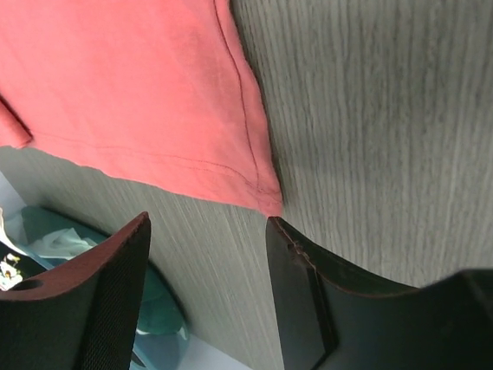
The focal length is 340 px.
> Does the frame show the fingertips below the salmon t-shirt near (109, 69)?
yes
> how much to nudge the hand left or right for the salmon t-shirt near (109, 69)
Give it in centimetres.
6.2 centimetres to the left
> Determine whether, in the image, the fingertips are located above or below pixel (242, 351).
above
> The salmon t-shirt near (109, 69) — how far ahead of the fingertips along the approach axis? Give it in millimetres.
99 millimetres
